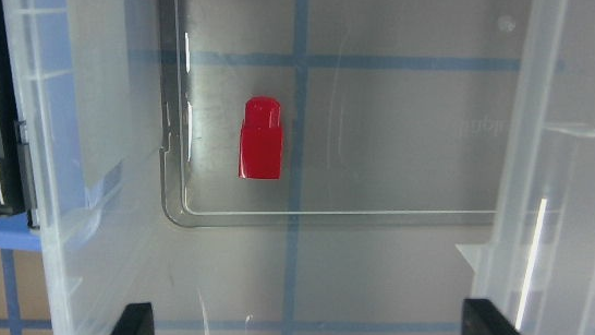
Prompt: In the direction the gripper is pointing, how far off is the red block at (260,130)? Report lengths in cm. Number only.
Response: 20.8

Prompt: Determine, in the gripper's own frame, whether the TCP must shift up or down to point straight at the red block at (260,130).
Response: up

